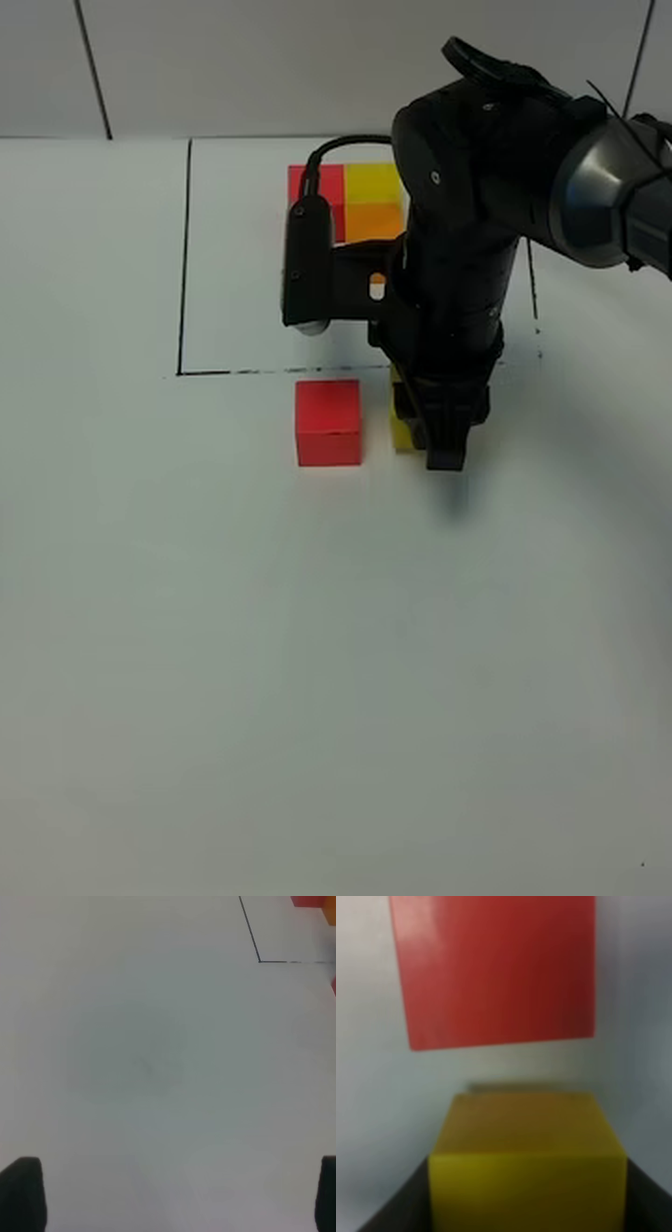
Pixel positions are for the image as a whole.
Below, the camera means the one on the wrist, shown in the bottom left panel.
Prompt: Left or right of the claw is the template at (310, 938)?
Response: Right.

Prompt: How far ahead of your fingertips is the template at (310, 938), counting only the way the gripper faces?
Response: 394 millimetres.

